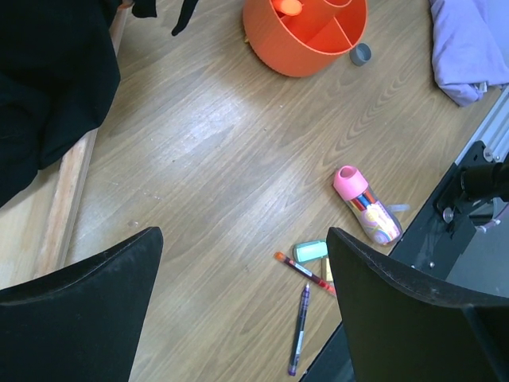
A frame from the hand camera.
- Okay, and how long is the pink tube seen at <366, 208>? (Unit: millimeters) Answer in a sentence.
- Measured end to end, the pink tube seen at <366, 208> is approximately 133 millimeters.
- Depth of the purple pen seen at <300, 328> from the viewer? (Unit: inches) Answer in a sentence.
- Relative to the camera, the purple pen seen at <300, 328> sits at a depth of 16.5 inches.
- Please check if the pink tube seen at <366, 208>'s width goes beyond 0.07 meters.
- no
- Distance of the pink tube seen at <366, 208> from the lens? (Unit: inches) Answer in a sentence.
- Looking through the camera, the pink tube seen at <366, 208> is about 17.6 inches away.
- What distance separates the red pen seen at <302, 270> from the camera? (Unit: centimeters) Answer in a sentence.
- Relative to the camera, the red pen seen at <302, 270> sits at a depth of 42.7 centimeters.
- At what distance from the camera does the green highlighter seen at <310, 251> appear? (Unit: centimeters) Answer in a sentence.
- The green highlighter seen at <310, 251> sits 42.9 centimeters from the camera.
